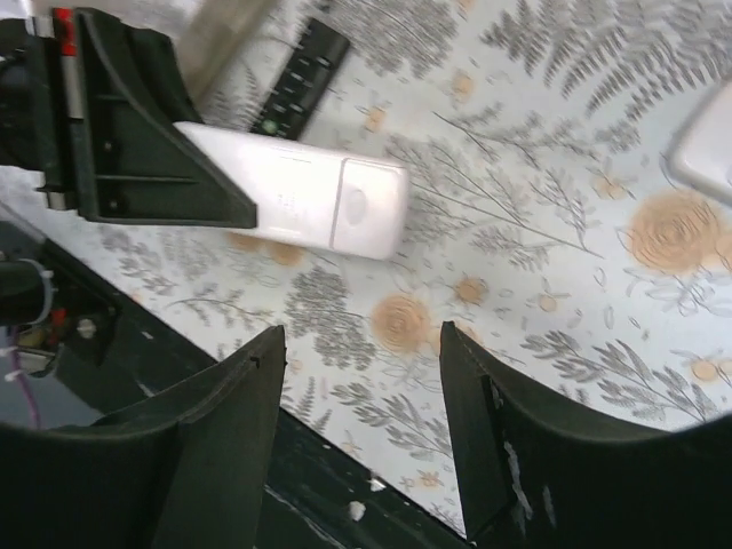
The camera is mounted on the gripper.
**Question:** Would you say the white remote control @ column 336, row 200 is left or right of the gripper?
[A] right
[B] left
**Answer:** B

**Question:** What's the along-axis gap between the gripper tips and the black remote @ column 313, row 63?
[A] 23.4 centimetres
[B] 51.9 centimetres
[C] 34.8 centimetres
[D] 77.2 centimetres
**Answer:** A

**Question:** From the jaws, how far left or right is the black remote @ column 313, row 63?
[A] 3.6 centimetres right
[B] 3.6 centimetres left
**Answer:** B

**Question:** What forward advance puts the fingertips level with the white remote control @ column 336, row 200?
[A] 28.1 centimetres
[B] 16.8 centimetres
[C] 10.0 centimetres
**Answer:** C

